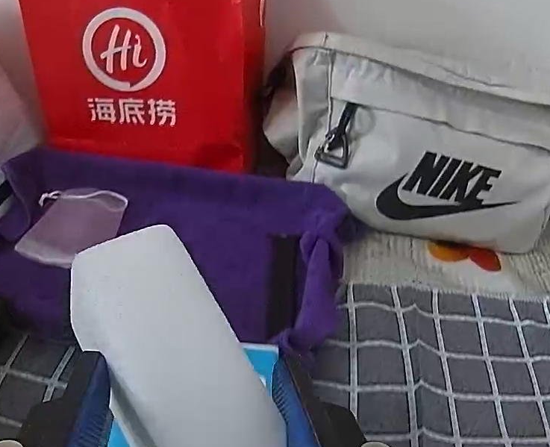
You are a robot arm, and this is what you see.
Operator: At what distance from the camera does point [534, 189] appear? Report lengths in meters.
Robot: 0.404
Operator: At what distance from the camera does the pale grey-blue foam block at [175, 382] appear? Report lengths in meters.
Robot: 0.101
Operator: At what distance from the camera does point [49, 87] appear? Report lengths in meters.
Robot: 0.427
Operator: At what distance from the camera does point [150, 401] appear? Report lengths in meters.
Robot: 0.099
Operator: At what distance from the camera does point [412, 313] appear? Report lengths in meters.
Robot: 0.367
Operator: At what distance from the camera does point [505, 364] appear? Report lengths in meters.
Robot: 0.338
